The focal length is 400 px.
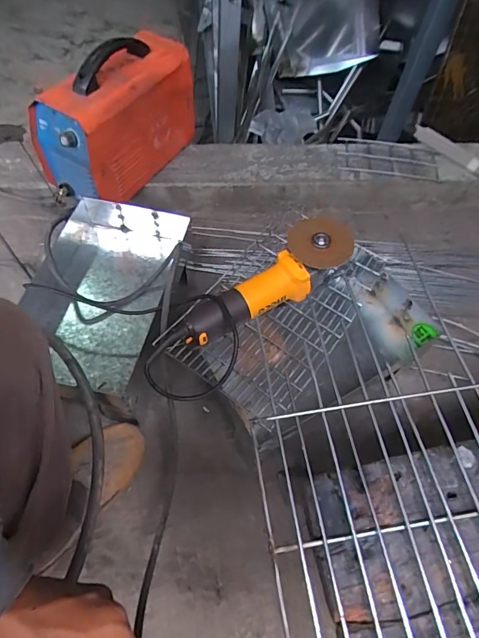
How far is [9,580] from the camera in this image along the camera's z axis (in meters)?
0.227

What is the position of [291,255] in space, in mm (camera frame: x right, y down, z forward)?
(79, -97, 604)

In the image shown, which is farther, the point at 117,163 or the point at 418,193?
the point at 418,193

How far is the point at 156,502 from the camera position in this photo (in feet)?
2.144

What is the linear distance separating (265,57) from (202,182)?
0.953 metres

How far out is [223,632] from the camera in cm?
57.7

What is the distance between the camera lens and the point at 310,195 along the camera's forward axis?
0.948 m

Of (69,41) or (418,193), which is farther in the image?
(69,41)

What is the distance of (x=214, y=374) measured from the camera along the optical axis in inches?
22.98

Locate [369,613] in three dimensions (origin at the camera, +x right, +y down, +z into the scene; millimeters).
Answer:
(88, 199, 269)

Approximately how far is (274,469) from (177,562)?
0.207 metres

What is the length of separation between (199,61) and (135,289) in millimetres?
1467

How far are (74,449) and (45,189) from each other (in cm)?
54.1

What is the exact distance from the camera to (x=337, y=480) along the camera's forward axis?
309mm

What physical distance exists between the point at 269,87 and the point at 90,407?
1.281 meters

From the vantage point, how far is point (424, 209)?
100.0cm

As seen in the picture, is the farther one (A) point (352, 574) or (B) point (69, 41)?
(B) point (69, 41)

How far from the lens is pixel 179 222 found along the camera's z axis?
30.13 inches

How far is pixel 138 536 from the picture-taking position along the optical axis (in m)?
0.630

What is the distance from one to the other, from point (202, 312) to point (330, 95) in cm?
127.7

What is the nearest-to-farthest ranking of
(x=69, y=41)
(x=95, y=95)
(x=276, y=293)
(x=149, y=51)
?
1. (x=276, y=293)
2. (x=95, y=95)
3. (x=149, y=51)
4. (x=69, y=41)

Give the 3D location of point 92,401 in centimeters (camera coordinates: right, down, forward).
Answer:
(-18.9, 10.6, 51.2)

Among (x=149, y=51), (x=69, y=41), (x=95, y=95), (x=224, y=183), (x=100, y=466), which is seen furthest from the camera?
(x=69, y=41)
